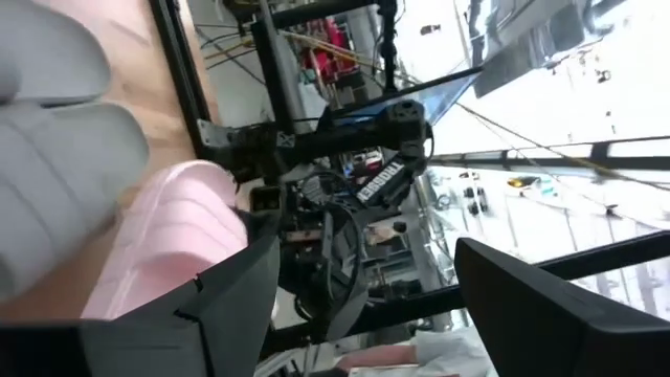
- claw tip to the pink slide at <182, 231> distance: 202mm.
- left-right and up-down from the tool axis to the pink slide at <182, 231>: Left 132mm; down 64mm.
